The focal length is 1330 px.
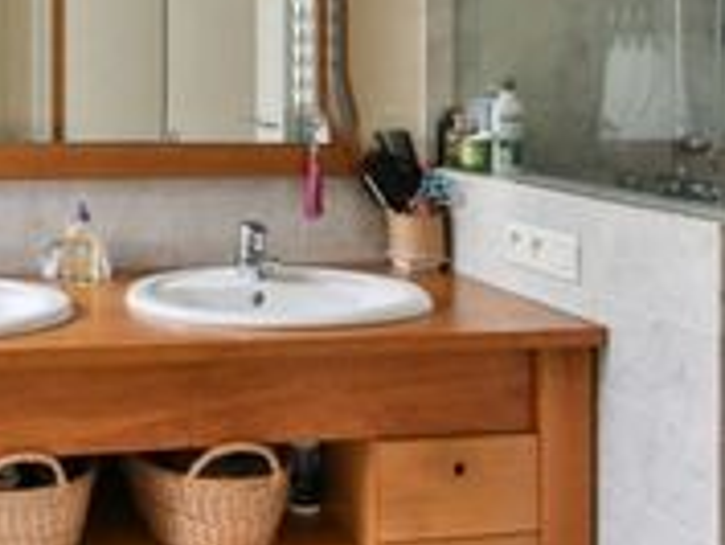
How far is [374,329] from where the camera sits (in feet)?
6.35

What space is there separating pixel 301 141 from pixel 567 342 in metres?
0.70

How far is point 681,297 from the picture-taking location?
1.89 m

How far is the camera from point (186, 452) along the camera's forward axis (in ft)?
6.72

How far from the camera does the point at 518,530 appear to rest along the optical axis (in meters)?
2.06

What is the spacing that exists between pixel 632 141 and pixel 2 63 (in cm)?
107

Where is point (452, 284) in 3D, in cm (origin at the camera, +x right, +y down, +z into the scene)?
(15, 2, 240)

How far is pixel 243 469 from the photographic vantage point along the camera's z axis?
2.04 meters

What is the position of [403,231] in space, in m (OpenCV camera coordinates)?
(0.06, -0.07, 2.48)

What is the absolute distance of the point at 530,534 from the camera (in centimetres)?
207

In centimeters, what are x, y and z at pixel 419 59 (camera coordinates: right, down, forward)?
(10, -40, 260)

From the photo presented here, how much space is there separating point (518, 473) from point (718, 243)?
465mm

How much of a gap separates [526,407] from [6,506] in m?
0.79

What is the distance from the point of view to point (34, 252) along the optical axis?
2316 mm

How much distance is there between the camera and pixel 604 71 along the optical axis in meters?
2.50

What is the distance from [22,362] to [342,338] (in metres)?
0.45

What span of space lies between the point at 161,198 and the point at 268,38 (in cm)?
35

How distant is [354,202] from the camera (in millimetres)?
2558
